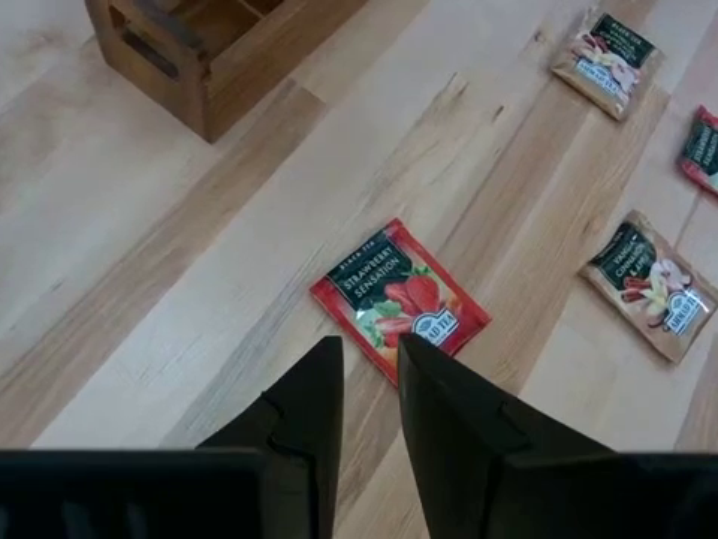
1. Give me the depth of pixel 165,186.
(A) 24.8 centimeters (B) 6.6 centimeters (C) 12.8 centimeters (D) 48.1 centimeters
A
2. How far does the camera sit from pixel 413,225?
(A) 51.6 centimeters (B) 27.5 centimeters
B
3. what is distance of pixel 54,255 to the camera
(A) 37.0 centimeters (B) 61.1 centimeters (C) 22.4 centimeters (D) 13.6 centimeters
C
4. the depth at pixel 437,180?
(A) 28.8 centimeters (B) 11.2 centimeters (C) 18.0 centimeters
A
